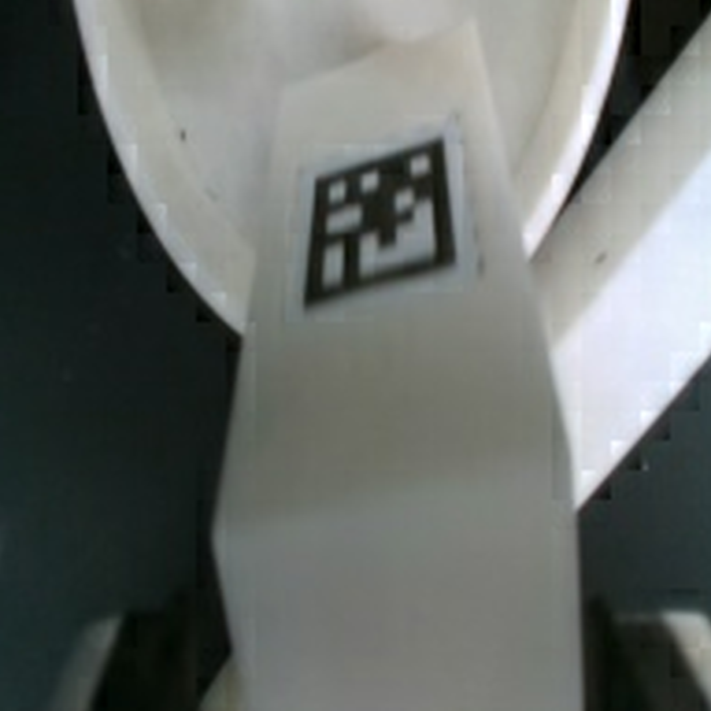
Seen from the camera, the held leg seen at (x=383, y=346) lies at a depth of 63mm.
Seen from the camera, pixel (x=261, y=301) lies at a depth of 73mm.
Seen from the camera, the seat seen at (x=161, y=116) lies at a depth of 124mm.
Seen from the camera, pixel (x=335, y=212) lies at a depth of 79mm.
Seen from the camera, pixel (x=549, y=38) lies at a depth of 118mm.
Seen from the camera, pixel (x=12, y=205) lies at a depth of 149mm.
